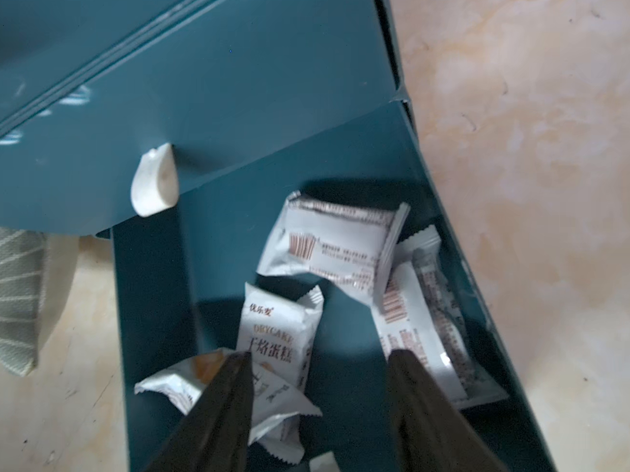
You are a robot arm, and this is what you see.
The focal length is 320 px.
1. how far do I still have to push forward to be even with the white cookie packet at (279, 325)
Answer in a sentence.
Moving straight along its axis, the tool tip reaches the level of the white cookie packet at (279, 325) after 79 millimeters.
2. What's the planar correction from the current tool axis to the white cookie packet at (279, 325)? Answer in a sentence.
The alignment correction needed for the white cookie packet at (279, 325) in gripper coordinates is 23 millimeters to the left and 66 millimeters down.
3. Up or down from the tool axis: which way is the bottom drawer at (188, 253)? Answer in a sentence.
In the end effector's frame, the vertical direction toward the bottom drawer at (188, 253) is down.
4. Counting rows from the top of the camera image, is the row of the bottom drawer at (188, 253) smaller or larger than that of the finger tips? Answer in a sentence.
The row number is smaller for the bottom drawer at (188, 253).
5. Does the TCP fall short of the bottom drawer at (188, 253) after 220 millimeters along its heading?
no
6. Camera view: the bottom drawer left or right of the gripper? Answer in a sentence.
In this image, the bottom drawer sits on the gripper's left.
